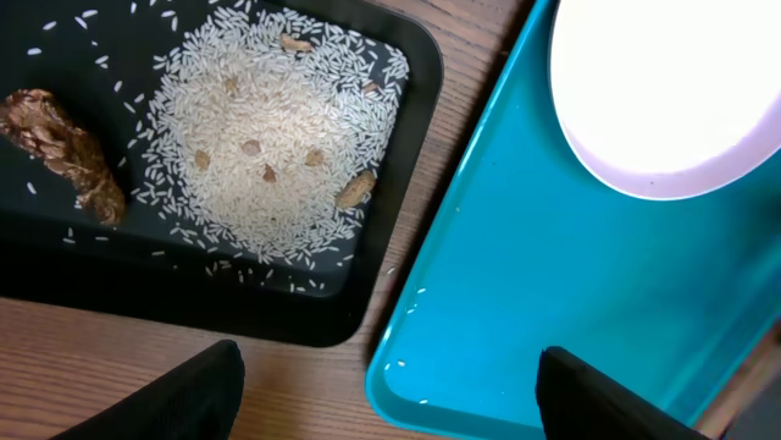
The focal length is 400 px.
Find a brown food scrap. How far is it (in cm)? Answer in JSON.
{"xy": [61, 154], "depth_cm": 19.1}
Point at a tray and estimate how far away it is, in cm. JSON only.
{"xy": [550, 319], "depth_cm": 30.3}
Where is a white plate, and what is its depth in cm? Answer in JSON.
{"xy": [671, 99], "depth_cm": 25.0}
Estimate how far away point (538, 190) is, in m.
0.26
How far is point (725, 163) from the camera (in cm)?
26.4
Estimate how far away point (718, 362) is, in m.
0.34
